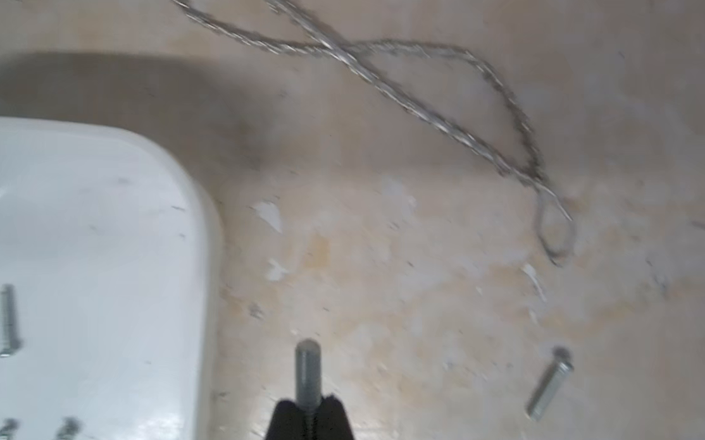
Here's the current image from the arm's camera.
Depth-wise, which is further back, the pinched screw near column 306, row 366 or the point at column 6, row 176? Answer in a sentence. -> That's the point at column 6, row 176.
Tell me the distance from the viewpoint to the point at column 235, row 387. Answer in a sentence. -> The depth is 233mm.
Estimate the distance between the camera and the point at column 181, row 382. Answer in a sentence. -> It's 229mm away.
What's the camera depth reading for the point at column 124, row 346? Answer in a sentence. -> I'd estimate 226mm.
